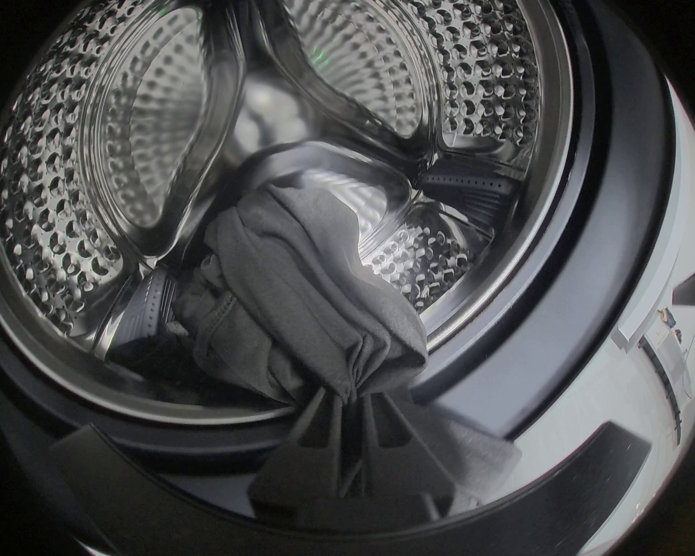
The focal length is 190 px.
The depth gap between pixel (239, 152) and the farther pixel (423, 232) is 5 in.
Along the optical axis, pixel (349, 164) is offset behind pixel (512, 304) by 5 in.
The distance between the lens and pixel (471, 133) is 8 in.
Measured in 3D, the distance from pixel (349, 164) to pixel (270, 173) is 4 in.
In this image, the depth of pixel (304, 153) is roughly 7 in.
The z-distance from the camera to pixel (270, 173) is 7 in.
